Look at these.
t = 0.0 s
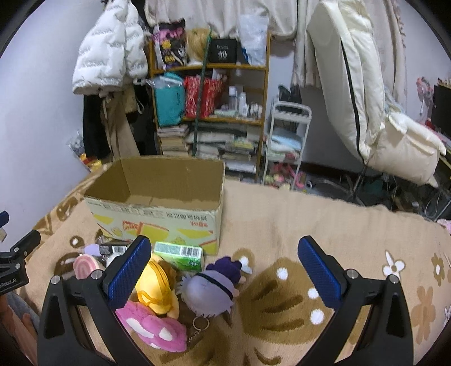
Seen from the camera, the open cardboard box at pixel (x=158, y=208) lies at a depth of 224 millimetres.
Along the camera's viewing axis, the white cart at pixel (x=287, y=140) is 875 millimetres out.
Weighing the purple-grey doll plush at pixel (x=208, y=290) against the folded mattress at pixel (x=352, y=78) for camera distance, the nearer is the purple-grey doll plush.
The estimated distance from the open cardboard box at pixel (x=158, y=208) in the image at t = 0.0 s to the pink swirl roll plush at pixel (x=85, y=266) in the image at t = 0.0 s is 173 millimetres.
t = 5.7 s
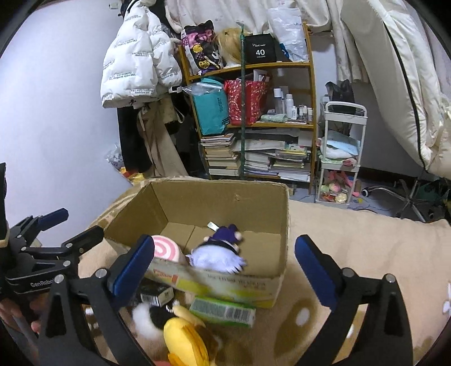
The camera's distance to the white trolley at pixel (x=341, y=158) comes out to 655 millimetres.
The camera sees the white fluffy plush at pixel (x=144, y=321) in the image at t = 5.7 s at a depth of 158 millimetres.
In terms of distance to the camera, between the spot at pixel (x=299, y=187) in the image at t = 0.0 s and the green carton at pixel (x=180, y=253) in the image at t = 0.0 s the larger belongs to the spot at pixel (x=299, y=187) in the image at t = 0.0 s.
